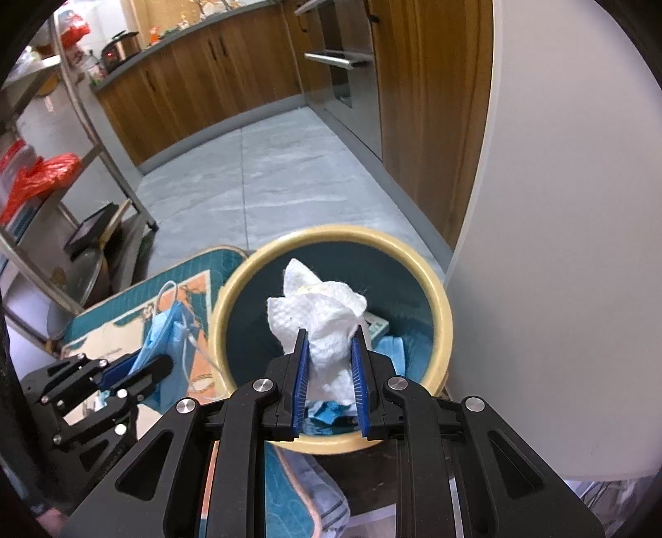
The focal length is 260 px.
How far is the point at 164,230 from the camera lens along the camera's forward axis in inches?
33.64

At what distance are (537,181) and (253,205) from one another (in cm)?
82.4

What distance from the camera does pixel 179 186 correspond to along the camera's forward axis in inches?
41.46

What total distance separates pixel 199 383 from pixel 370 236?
0.898 ft

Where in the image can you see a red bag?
(37, 178)

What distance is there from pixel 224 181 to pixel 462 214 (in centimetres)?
92.8

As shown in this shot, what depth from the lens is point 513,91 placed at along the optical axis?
10.0 centimetres

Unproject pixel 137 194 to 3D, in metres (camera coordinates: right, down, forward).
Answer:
(-1.182, -0.485, 1.167)

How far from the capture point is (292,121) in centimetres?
123.9

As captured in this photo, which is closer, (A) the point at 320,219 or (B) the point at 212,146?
(A) the point at 320,219

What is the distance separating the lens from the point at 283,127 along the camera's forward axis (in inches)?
47.26

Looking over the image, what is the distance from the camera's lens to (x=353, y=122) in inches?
28.78

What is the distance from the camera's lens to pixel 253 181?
91.3 centimetres

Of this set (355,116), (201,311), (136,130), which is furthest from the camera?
(136,130)

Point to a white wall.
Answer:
[558, 247]

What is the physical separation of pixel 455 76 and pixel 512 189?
0.775 feet

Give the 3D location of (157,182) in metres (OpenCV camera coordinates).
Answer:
(-1.017, -0.536, 1.171)

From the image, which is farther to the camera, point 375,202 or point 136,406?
point 375,202

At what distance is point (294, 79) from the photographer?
1.20m

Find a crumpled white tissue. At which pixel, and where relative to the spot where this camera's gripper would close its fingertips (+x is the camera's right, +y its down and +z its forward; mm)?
[323,322], offset (-5, -14, -11)
